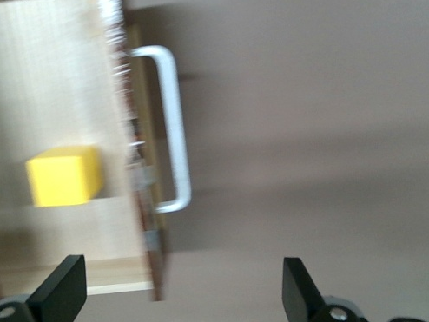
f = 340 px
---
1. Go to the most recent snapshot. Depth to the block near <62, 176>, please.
Around 0.32 metres
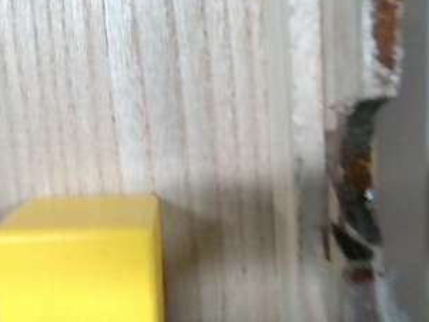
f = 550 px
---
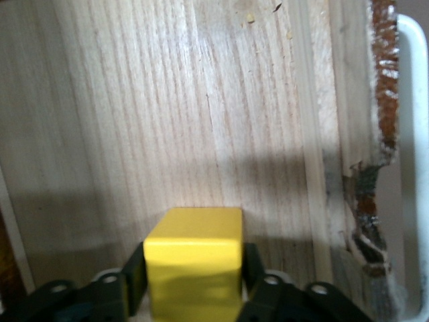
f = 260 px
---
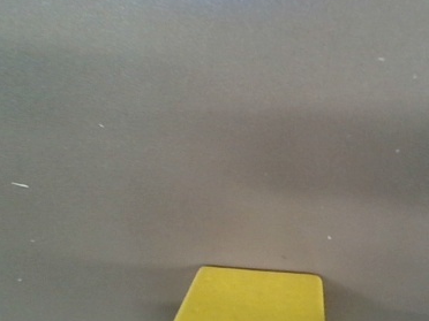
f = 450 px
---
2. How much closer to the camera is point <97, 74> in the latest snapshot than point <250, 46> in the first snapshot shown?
0.27 metres
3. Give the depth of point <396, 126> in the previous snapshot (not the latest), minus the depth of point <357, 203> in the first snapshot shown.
-0.41 metres
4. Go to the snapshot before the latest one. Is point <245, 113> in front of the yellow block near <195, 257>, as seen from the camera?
No
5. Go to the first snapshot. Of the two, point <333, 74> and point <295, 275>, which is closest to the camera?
Point <295, 275>
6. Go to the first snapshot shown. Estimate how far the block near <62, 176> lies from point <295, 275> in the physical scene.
Around 0.25 metres
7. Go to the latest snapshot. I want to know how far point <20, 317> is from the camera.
Around 0.20 metres
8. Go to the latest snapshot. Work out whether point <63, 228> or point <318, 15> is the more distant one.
Point <63, 228>
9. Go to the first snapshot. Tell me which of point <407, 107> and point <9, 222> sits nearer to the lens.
Point <9, 222>
